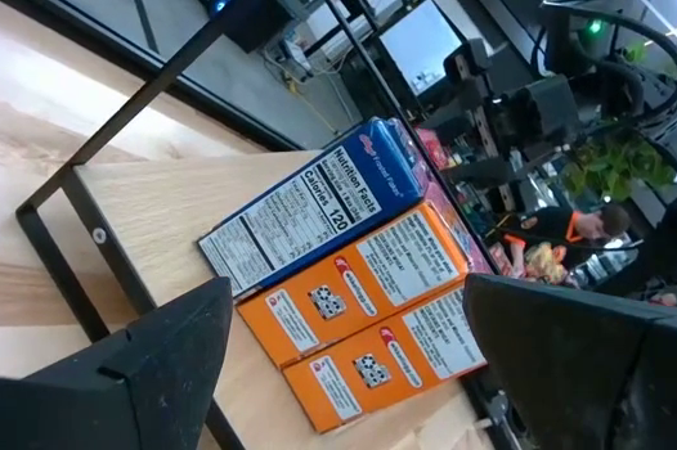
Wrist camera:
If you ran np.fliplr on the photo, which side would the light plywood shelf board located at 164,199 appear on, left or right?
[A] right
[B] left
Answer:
A
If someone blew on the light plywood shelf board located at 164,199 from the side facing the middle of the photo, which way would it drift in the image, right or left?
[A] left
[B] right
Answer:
A
